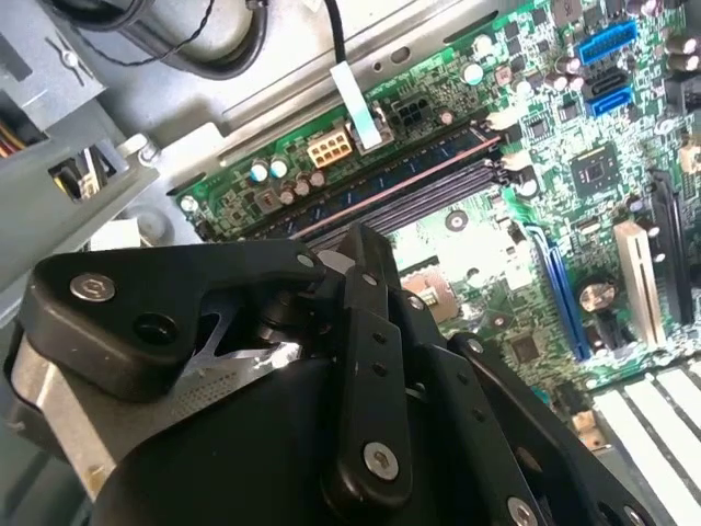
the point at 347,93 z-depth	0.180 meters
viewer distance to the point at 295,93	0.207 meters
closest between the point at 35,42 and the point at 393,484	the point at 393,484
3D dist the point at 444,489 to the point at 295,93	0.185 meters
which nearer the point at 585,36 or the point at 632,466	the point at 585,36
